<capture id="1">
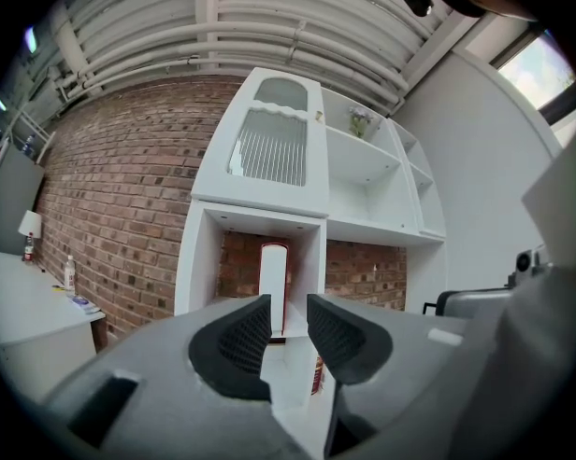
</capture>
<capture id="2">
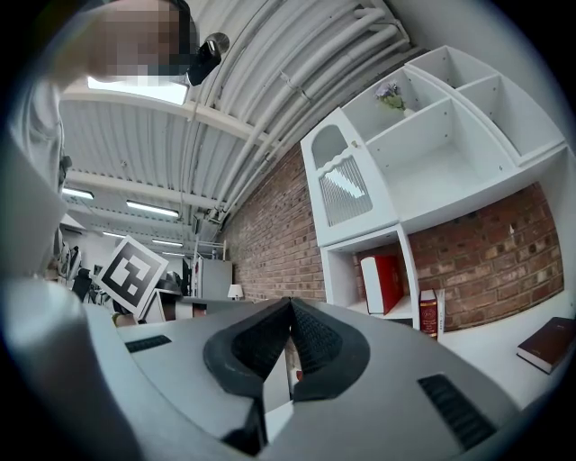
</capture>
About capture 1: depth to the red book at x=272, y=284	24.5 centimetres
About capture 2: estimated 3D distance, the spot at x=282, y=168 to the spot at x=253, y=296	160.4 centimetres
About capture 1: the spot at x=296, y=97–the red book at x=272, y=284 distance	58.3 centimetres
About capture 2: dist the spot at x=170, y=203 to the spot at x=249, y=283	288.1 centimetres
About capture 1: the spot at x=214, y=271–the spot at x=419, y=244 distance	91.0 centimetres
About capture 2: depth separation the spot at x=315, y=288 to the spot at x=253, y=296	69.6 centimetres
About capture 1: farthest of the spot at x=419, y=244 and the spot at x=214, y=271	the spot at x=419, y=244
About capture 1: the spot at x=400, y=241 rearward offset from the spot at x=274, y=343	8.3 centimetres
